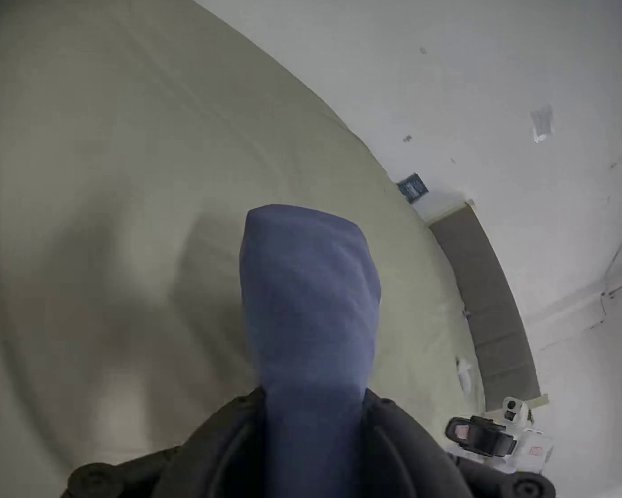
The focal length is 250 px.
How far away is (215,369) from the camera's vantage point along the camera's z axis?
0.543 ft

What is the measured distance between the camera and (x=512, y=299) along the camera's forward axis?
3.149ft

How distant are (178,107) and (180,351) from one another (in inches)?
10.78

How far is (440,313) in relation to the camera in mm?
794

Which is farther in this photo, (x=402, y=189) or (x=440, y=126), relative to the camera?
(x=402, y=189)

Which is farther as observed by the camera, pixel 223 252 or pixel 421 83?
pixel 421 83

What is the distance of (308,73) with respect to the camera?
2.818 feet

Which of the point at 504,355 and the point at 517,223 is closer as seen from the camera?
the point at 504,355

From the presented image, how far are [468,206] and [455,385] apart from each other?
44.03 inches

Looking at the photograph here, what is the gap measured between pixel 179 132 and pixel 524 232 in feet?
7.99

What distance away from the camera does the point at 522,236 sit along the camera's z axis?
1.72m

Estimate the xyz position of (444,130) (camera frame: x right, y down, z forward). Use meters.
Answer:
(0.643, -0.602, 1.062)

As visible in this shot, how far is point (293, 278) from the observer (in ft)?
0.35

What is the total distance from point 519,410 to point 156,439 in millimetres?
464

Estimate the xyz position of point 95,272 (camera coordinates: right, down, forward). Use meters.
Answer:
(-0.143, 0.010, 0.129)

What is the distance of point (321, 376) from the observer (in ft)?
0.28

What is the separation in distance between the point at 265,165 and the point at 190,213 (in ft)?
0.52

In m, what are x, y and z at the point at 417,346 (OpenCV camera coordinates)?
(0.238, 0.212, 0.502)

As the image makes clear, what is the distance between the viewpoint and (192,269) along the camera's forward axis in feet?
0.62

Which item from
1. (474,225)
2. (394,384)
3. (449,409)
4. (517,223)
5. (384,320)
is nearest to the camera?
(394,384)

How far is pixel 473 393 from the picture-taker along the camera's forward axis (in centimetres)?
78.0

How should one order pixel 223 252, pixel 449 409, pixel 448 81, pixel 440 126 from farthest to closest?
pixel 440 126 > pixel 448 81 > pixel 449 409 > pixel 223 252

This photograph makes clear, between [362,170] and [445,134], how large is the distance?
66.9 centimetres
